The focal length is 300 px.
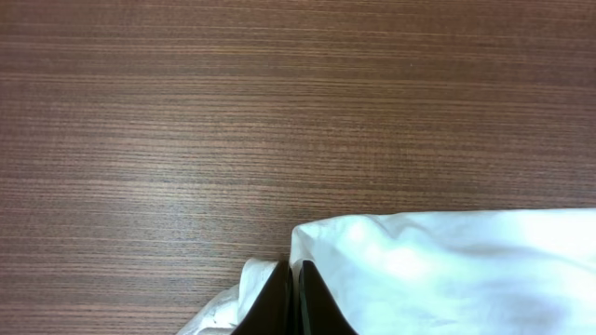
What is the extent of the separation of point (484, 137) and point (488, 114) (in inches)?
0.61

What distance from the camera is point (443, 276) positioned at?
0.17 metres

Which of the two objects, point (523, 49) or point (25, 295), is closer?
point (25, 295)

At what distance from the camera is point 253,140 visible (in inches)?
7.50

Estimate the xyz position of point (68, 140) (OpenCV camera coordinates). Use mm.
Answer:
(-149, -18, 193)

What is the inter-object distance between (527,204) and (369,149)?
9.9cm

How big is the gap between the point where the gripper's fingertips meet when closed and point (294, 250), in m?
0.08

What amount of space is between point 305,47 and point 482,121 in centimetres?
12.4

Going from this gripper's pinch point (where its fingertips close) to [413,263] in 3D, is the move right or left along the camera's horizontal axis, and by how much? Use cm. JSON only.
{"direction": "right", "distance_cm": 6.5}

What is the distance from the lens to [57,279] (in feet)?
0.57

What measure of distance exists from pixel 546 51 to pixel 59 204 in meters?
0.33

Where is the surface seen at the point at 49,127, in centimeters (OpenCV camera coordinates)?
(-16.3, -2.6, 19.5)

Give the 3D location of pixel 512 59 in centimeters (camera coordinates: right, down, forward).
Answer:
(14.2, -7.3, 19.9)

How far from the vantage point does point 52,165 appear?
0.19 m

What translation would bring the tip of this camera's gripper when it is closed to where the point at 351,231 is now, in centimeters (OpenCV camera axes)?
(3.1, 0.2, 7.7)

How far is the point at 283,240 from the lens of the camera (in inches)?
6.99

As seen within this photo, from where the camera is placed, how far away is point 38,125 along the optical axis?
0.642 feet

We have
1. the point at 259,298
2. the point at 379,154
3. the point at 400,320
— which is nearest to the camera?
the point at 259,298

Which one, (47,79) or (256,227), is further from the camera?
(47,79)

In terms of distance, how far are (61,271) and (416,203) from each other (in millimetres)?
214

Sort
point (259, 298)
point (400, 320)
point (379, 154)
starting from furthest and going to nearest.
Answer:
point (379, 154) > point (400, 320) > point (259, 298)

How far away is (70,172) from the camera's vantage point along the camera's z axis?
189mm

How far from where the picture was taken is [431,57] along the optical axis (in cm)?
20.0

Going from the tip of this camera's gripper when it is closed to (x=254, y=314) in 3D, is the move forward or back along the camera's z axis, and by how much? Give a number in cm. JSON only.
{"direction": "back", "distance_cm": 3.3}

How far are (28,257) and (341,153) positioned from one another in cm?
19.8

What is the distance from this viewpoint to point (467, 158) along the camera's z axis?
186 mm

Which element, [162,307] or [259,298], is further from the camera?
[162,307]
